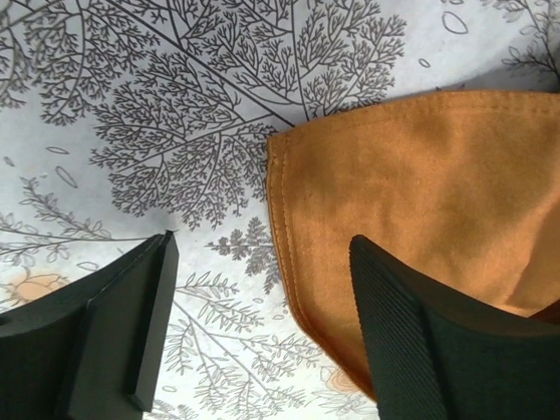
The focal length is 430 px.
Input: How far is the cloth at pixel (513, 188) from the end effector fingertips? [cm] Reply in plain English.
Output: I'd put it at 9.2 centimetres.
